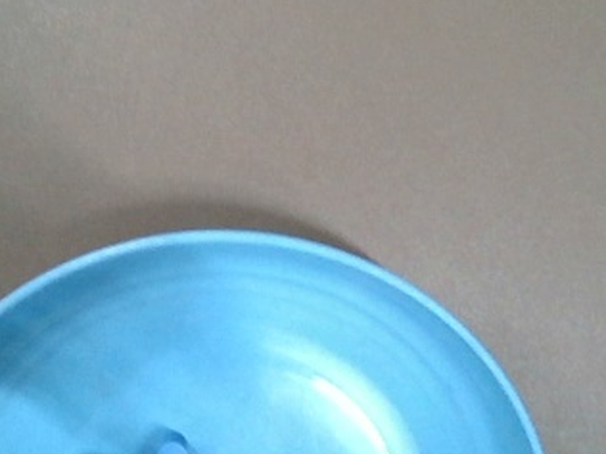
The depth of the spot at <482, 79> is 22.7 cm.
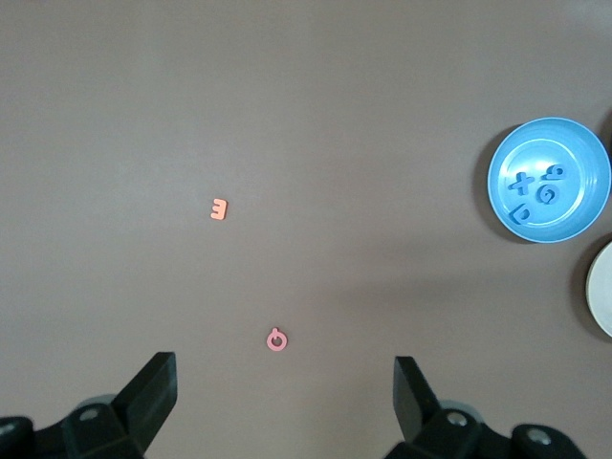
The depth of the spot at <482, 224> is 61.0 cm.
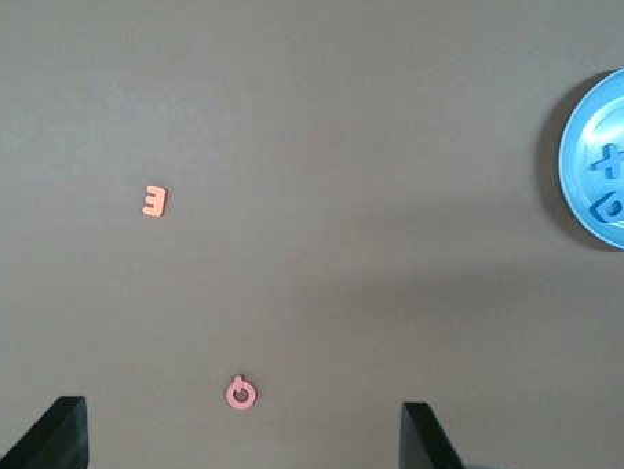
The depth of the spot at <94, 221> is 57.7 cm.
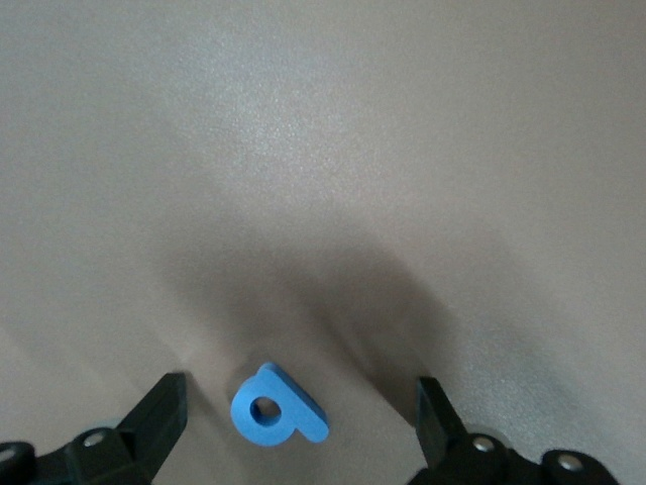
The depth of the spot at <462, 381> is 14.3 cm.
